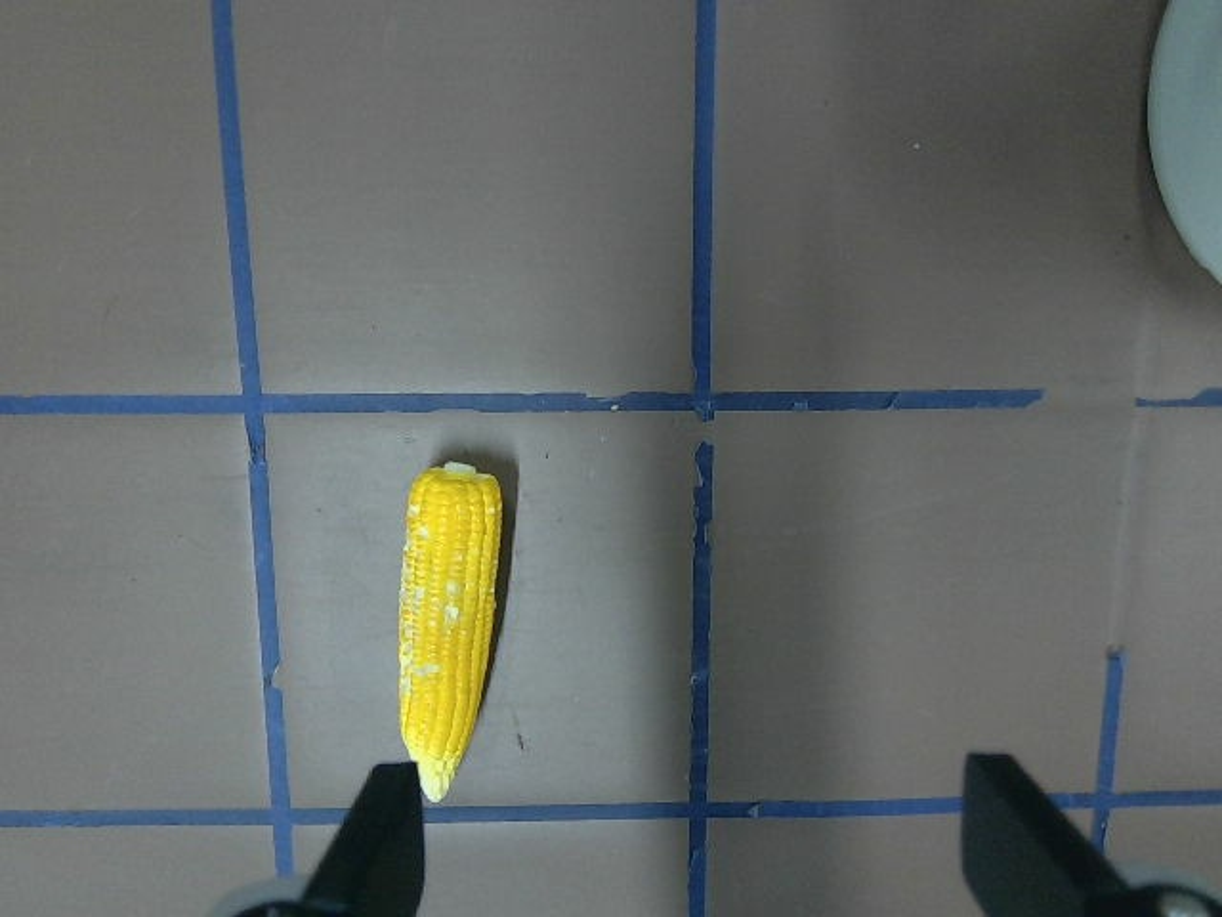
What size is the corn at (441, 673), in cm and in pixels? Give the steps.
True span ≈ 18.4 cm
Edges: (432, 799), (457, 464)
Span in the image = √((457 - 432)² + (799 - 464)²) = 336 px
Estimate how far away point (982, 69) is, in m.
0.448
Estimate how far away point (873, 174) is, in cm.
45.6
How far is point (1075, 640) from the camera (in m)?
0.505
